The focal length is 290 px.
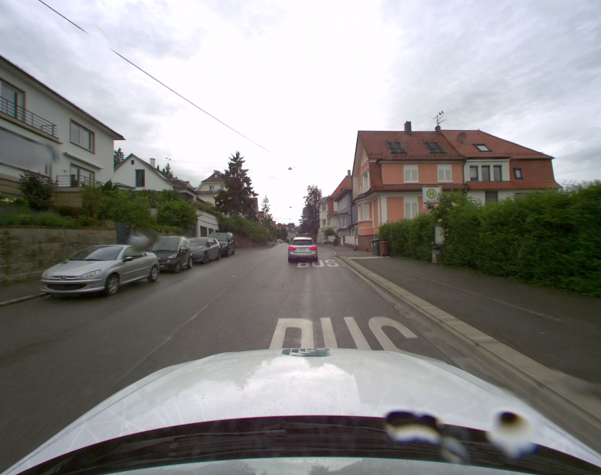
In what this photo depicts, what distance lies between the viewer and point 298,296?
7542mm

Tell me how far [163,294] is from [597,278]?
9.86 meters

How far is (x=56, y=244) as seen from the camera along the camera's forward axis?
11774 mm

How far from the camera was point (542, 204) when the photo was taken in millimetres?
6589

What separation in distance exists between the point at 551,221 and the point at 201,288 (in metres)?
9.25

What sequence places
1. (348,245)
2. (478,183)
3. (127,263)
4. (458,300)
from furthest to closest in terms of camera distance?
(348,245) > (478,183) > (127,263) > (458,300)

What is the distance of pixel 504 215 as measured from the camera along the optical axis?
8135 millimetres

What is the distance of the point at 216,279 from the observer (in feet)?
35.1

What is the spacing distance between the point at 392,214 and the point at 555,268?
21.6m

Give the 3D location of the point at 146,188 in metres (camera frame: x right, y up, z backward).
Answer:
(-18.51, 5.74, -35.46)

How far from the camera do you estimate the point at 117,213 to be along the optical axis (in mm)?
17752

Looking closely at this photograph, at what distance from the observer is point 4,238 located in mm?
9650

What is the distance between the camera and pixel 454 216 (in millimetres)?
10867

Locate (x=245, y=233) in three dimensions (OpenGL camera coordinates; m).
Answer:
(-7.33, 0.53, -39.52)

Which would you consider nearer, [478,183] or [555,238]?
[555,238]

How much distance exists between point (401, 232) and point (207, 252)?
11.3 meters

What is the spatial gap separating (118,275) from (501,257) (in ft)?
36.6

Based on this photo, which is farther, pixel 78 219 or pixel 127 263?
pixel 78 219

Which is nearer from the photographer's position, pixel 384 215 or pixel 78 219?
pixel 78 219

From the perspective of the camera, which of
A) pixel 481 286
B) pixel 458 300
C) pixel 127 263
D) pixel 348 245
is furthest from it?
pixel 348 245

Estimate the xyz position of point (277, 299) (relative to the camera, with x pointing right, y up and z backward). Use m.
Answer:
(-0.56, -1.50, -7.28)

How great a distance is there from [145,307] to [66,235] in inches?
343

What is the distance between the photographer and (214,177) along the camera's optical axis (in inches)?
2647
